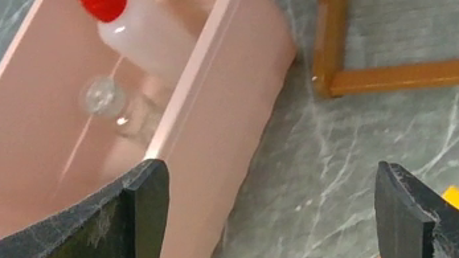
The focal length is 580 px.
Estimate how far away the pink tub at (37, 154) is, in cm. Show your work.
Physical span ≈ 23.0 cm
Edge pixels: (8, 49), (255, 148)
Span in pixels = √((255 − 8)² + (148 − 49)²) = 266 px
Distance = focal length × physical span / span in pixels = 580 × 23.0 / 266 = 50.2 cm
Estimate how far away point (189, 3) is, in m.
0.571
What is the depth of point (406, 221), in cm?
10.6
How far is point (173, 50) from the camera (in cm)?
54.7
